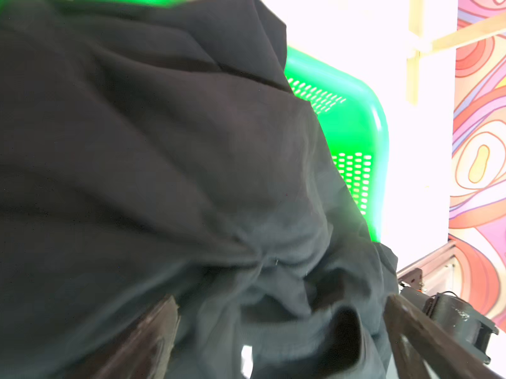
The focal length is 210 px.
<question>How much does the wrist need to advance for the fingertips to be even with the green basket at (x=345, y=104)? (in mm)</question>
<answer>Approx. 195 mm</answer>
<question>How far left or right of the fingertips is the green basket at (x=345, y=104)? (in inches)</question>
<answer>3 in to the right</answer>
